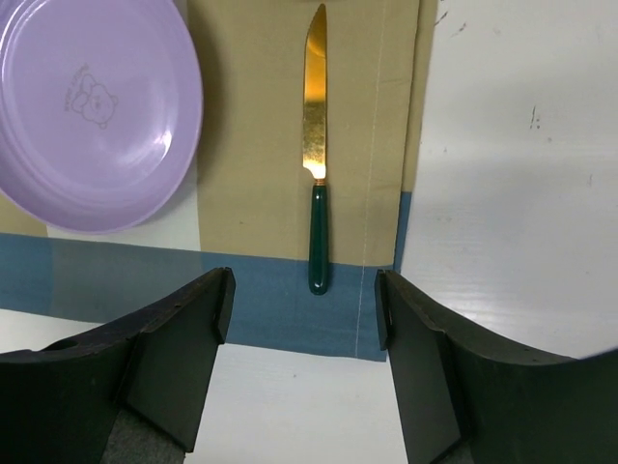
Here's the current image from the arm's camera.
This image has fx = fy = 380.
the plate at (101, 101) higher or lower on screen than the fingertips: higher
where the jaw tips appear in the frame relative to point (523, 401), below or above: above
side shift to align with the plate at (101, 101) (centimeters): left by 15.8
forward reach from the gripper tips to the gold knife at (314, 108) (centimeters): 14.8
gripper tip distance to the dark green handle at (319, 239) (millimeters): 125
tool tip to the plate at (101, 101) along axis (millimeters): 172
